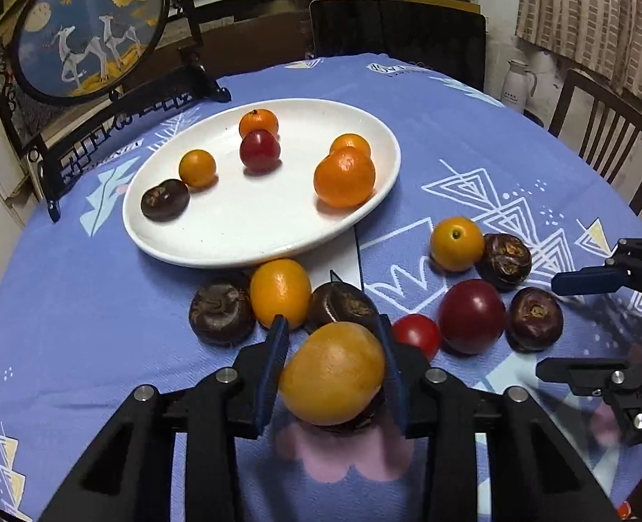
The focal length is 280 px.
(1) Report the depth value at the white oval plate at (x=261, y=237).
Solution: About 200 mm.
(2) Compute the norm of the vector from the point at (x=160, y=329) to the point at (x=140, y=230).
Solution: About 80 mm.
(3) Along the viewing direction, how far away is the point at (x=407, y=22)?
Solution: About 1250 mm.
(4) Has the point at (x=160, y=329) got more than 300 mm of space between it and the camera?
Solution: No.
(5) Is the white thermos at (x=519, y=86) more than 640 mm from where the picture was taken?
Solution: Yes.
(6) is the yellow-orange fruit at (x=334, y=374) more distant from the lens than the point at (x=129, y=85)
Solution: No.
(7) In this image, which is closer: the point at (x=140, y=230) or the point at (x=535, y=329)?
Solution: The point at (x=535, y=329).
